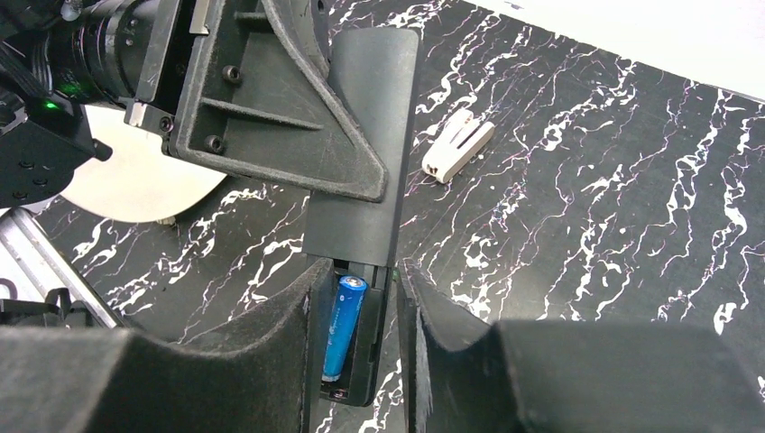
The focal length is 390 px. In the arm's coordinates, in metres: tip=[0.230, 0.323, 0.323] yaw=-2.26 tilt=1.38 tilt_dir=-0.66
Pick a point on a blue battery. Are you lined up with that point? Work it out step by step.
Blue battery: pixel (346, 308)
Spot straight below the gripper: (362, 266)
Gap right in the picture ≈ -0.007 m
Gap up in the picture ≈ -0.015 m
Picture right, in the arm's axes = (cos(yaw), sin(yaw)) = (cos(-2.26), sin(-2.26)) = (-0.636, -0.772)
Picture up, in the arm's axes = (-sin(yaw), cos(yaw)) = (0.772, -0.636)
Move = gap right · picture right + gap up · picture up = -0.007 · (-0.636, -0.772) + (-0.015) · (0.772, -0.636) = (-0.007, 0.015) m
Target = tip + move = (0.230, 0.323) + (-0.007, 0.015) = (0.223, 0.338) m
Distance to move = √((-0.007)² + 0.015²) = 0.017 m
Lined up (within 0.02 m)? 0.017 < 0.02, so yes
